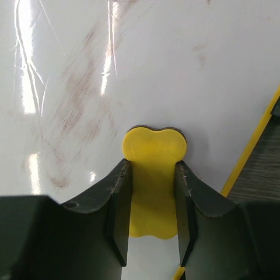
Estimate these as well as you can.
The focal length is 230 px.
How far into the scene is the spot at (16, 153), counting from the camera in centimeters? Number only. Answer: 15.3
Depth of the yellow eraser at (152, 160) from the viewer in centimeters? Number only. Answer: 13.1
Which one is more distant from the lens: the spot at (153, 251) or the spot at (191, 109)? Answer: spot at (153, 251)
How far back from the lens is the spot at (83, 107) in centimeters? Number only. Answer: 14.6
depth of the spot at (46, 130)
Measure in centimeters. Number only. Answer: 15.0
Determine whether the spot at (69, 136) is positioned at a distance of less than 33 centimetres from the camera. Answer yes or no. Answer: Yes.
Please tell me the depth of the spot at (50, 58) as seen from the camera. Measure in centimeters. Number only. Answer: 14.2
